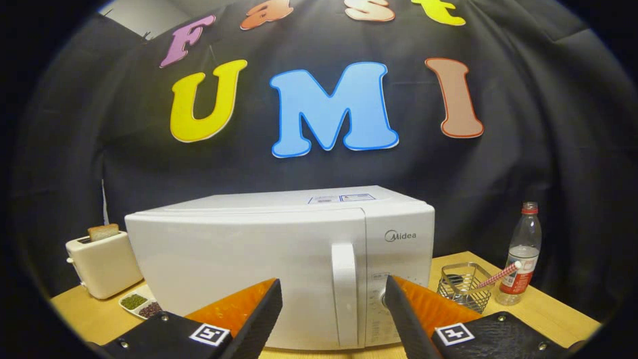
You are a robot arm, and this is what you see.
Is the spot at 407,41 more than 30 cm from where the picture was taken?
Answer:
yep
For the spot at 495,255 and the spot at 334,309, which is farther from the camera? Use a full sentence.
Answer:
Of the spot at 495,255 and the spot at 334,309, the more distant from the viewpoint is the spot at 495,255.
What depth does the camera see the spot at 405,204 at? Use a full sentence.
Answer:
The depth of the spot at 405,204 is 20.9 cm.
